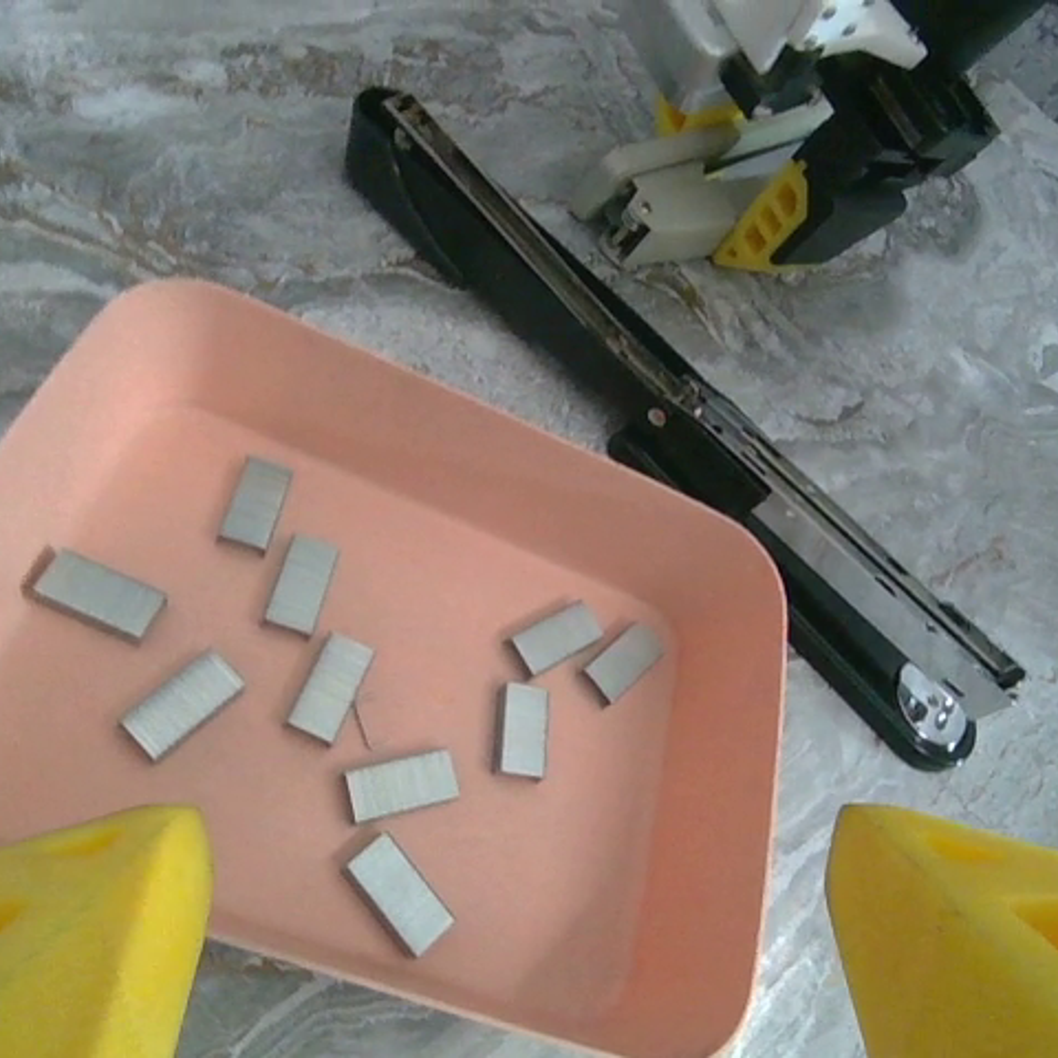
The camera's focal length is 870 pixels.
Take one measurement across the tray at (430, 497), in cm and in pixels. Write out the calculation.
True span ~ 13.5 cm
Edge pixels: (259, 951), (440, 386)
Span in the image = sqrt((440 - 259)**2 + (951 - 386)**2) = 593 px
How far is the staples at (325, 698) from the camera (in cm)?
21.3
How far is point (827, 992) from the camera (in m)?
0.230
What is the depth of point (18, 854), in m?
0.077
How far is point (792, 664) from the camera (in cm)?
27.5
